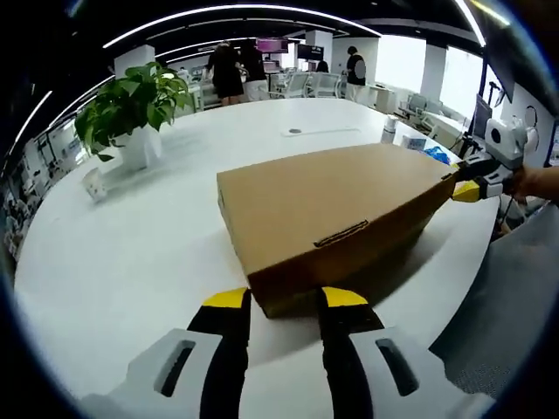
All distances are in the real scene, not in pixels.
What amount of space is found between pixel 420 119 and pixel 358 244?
15.499ft

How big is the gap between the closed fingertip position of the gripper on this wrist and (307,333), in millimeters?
92

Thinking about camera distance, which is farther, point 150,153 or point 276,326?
point 150,153

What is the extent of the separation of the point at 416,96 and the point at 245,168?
496.5 centimetres

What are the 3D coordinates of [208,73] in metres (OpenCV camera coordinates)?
(-1.182, -2.035, 2.062)

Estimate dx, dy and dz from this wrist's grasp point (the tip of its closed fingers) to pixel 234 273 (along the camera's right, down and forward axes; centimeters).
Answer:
(-6.1, 3.0, 8.7)

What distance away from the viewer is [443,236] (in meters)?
0.246

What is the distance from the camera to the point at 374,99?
3.836 metres

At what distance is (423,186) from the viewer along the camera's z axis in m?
0.143

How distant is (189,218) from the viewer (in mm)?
277

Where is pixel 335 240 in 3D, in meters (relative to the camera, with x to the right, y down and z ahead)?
(0.028, 0.018, 0.100)

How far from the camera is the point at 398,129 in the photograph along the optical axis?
2.183 feet

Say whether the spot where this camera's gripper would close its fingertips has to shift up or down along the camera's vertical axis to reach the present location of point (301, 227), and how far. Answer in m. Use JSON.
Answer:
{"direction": "up", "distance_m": 0.039}

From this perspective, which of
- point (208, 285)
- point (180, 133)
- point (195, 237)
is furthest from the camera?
point (180, 133)

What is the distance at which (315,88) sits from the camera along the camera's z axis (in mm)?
2652

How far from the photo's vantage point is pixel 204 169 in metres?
0.386

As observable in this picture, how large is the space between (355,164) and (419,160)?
0.115 meters

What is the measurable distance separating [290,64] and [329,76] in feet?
5.404

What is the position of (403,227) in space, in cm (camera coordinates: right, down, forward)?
(9.9, 1.6, 13.4)

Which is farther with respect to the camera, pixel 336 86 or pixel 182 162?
pixel 336 86

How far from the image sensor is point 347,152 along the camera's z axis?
0.709 feet

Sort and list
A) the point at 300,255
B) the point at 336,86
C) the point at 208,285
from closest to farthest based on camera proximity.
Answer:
the point at 300,255 → the point at 208,285 → the point at 336,86

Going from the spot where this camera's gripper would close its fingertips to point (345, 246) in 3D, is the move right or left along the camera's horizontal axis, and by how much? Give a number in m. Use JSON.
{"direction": "right", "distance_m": 0.038}

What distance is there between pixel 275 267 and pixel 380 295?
172 mm

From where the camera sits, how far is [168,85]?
36.3cm

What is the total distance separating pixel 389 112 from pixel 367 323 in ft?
17.391

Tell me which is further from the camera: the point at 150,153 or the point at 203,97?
the point at 203,97
